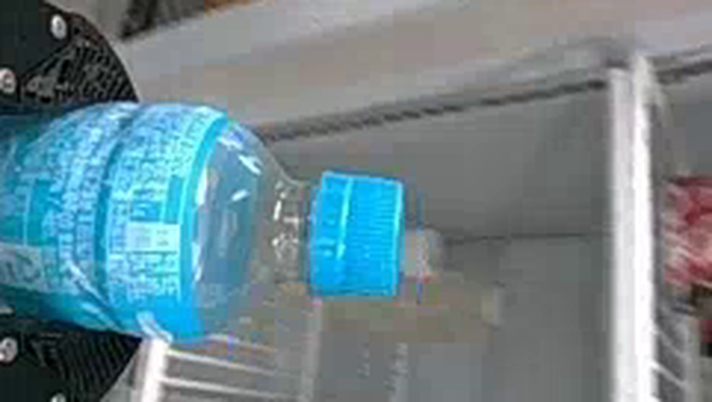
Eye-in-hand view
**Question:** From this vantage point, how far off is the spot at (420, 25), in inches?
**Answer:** 12.5 inches

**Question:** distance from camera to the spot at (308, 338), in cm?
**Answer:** 53.5 centimeters

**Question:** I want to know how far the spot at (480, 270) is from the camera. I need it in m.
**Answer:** 0.667 meters

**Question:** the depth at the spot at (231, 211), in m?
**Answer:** 0.152 meters

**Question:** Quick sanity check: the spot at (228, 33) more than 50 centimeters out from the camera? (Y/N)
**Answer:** N

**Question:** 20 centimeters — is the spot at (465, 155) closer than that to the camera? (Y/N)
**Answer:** N

